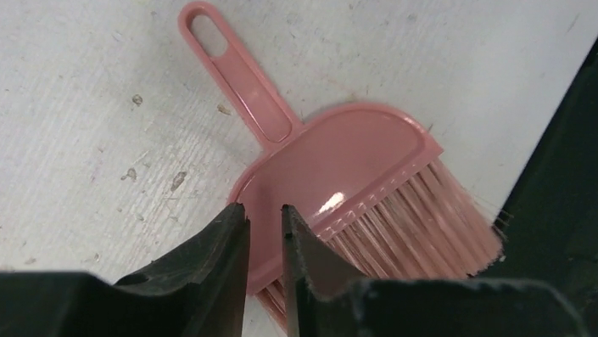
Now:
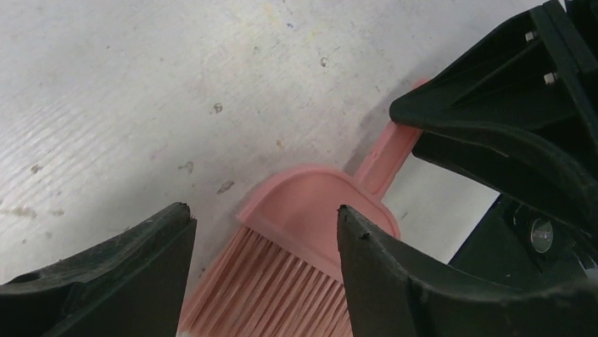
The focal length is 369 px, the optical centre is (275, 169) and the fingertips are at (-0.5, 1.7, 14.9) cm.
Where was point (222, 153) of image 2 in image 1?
[160, 146]
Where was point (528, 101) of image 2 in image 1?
out of view
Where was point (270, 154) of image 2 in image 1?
[216, 126]
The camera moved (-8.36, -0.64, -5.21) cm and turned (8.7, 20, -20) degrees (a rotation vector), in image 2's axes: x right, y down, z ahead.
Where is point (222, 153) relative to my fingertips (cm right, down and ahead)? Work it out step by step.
Same point in image 1: (160, 146)
Lens distortion: small
Without the rotation = (160, 146) rotated by (-8.7, -20, 20) degrees = (7, 132)
Disparity in x = 7 - 222 = -215 px
Pixels from centre = 7 - 275 = -268 px
Depth = (focal length * move right - pixels from centre * move ahead) / disparity = (369 * (-8.36) - (-268) * (-5.21)) / (-215) = (-3084.84 - 1396.28) / (-215) = -4481.12 / (-215) = 20.8 cm
Right of the camera = (x - centre x) * depth / focal length = (222 - 275) * 20.8 / 369 = -3.0 cm
Down from the camera = (y - centre y) * depth / focal length = (153 - 169) * 20.8 / 369 = -0.9 cm
From the fingertips = (right, down, depth) - fingertips = (-3.0, -0.9, 20.8) - (-0.5, 1.7, 14.9) = (-2.5, -2.6, 5.9) cm
Between the fingers? no
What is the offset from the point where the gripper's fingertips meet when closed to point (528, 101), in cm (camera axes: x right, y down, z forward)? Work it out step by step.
Same point in image 1: out of view, so can't triangulate
Depth ~ 15.2 cm
Right of the camera ~ 10.6 cm
Down from the camera ~ -2.8 cm
From the fingertips = (right, down, depth) - fingertips = (10.6, -2.8, 15.2) - (-0.5, 1.7, 14.9) = (11.1, -4.5, 0.3) cm
Between the fingers? no
